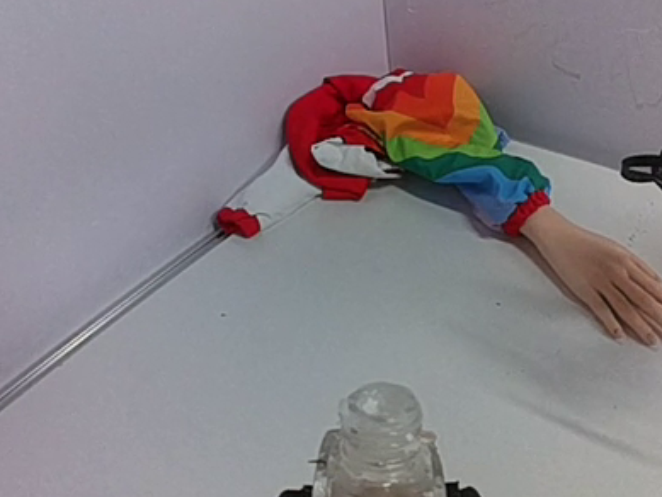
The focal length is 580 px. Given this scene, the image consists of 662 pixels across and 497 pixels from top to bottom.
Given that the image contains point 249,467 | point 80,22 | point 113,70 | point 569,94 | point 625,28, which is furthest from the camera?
point 569,94

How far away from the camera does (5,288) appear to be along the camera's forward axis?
1.785 ft

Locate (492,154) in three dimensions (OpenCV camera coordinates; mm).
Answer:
(193, -112, 667)

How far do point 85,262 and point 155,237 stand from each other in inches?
3.78

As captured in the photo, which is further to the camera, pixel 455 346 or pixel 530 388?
pixel 455 346

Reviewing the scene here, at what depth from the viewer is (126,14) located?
54.9 centimetres

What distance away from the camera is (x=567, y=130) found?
29.68 inches

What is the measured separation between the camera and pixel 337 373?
1.711 ft

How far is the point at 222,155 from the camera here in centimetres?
71.8

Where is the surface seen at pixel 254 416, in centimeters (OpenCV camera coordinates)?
(-6.9, 14.8, 49.6)

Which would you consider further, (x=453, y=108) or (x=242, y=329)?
(x=453, y=108)

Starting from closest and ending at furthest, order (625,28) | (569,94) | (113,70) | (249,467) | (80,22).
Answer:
(249,467) < (80,22) < (113,70) < (625,28) < (569,94)

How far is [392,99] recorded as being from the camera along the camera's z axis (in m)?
0.718

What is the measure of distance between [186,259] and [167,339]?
13.4 cm

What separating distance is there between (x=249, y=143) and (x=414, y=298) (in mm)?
315

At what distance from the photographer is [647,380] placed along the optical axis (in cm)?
44.9

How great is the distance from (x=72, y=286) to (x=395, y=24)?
1.991ft

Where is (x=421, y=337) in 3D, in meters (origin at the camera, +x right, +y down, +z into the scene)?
(0.084, 0.085, 0.538)

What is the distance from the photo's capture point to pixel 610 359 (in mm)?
474

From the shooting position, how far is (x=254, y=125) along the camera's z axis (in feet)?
2.433

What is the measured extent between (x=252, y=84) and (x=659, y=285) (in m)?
0.533

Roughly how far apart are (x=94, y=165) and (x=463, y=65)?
0.540 m

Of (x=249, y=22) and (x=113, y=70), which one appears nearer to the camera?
(x=113, y=70)
